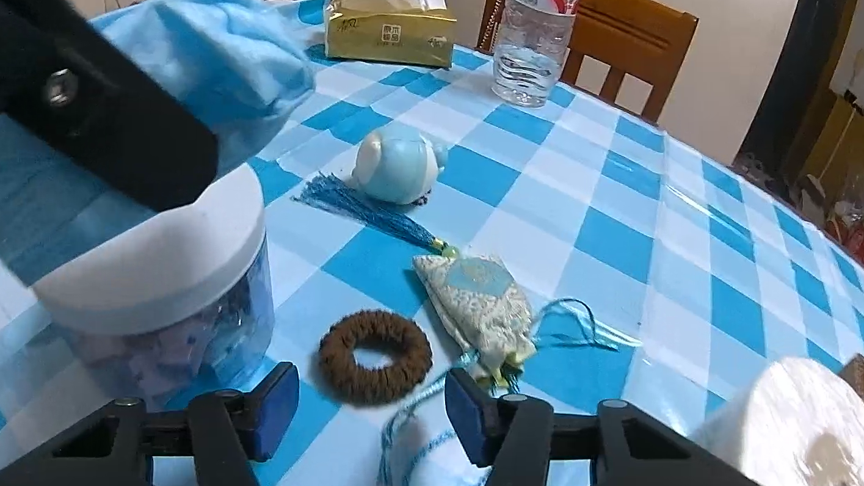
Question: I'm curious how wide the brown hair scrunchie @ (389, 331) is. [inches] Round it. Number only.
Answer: 2

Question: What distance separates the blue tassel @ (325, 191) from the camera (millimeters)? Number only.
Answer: 280

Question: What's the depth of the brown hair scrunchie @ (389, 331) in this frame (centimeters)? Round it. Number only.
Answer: 20

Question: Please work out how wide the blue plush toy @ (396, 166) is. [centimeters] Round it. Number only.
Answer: 5

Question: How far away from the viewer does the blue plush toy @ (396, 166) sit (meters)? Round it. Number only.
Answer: 0.25

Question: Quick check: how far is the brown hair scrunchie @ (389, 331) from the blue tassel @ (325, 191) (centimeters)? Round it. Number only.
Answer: 12

